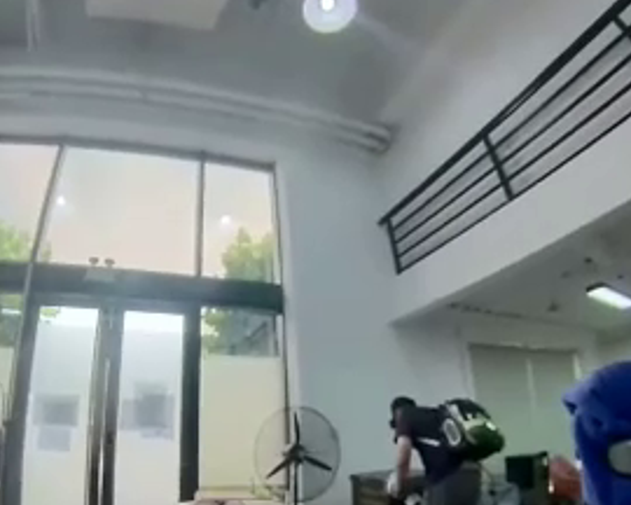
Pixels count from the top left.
Prompt: distance camera pixel (370, 253)
[A] 1.66 m
[B] 2.67 m
[C] 4.27 m
[D] 6.85 m
Response: [C]

Prompt: distance camera pixel (426, 241)
[A] 3.91 m
[B] 2.14 m
Response: [A]

Prompt: distance camera pixel (108, 487)
[A] 2.11 m
[B] 1.03 m
[C] 8.85 m
[D] 4.32 m
Response: [A]

